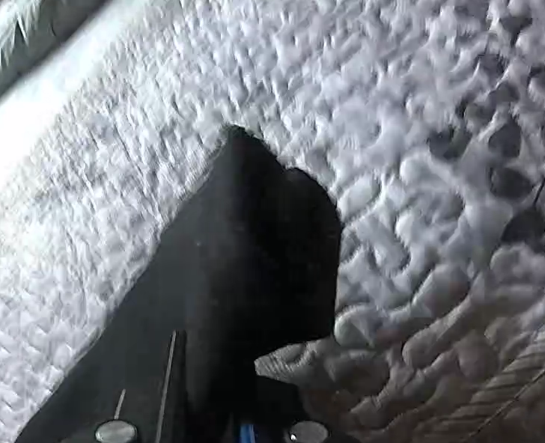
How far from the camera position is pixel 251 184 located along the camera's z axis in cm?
13.5

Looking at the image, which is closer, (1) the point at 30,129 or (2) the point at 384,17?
(2) the point at 384,17

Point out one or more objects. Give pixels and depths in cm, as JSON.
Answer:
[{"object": "pants", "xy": [254, 252], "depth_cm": 12.6}, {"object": "mattress", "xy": [508, 116], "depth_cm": 20.5}]

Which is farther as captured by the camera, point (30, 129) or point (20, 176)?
point (30, 129)

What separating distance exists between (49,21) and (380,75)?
79.8 centimetres

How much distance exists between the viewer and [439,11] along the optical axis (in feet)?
0.833

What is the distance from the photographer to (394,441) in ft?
0.579

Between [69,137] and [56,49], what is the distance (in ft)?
1.473

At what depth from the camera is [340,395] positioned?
199 millimetres

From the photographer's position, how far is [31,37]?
82.0cm

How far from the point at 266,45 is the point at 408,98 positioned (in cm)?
14.4

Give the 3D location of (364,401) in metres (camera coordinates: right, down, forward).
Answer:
(0.043, 0.079, 0.192)

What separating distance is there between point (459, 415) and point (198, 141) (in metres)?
0.254

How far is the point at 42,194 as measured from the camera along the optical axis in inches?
19.24

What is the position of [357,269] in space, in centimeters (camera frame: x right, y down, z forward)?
(4.1, 2.2, 21.8)

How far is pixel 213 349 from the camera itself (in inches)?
4.49

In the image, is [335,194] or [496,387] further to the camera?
[335,194]

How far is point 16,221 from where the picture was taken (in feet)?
1.657
